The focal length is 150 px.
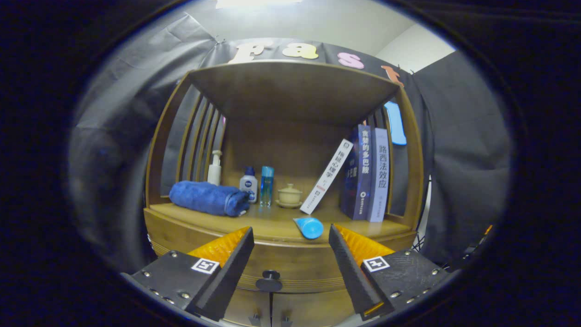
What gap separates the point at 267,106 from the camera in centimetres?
47.6

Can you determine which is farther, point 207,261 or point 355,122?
point 355,122

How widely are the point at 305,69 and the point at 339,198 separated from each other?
502 millimetres

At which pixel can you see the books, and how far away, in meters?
(368, 176), 0.324 meters

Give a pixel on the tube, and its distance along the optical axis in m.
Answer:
(309,227), 0.192 m

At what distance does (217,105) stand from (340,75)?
16.22 inches

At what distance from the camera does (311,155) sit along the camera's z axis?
0.579m

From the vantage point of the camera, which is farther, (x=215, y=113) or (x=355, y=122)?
(x=355, y=122)

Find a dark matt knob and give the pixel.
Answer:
(269,280)

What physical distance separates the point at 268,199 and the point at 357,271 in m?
0.434

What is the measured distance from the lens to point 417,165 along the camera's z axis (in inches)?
8.69

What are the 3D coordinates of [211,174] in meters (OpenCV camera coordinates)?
(-0.262, 0.040, 0.455)

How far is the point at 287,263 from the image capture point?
0.160m

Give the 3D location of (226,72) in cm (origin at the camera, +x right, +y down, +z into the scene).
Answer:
(-15.7, -25.9, 28.2)

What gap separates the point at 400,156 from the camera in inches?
25.24

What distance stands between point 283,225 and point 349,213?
0.187 meters

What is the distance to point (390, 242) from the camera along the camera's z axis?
185 millimetres

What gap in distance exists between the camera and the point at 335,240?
116mm

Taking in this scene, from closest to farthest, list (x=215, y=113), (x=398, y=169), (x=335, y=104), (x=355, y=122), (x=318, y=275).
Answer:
(x=318, y=275) < (x=335, y=104) < (x=215, y=113) < (x=355, y=122) < (x=398, y=169)

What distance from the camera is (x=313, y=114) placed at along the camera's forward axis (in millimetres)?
517

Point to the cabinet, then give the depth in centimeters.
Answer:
(289, 262), 16.1 centimeters
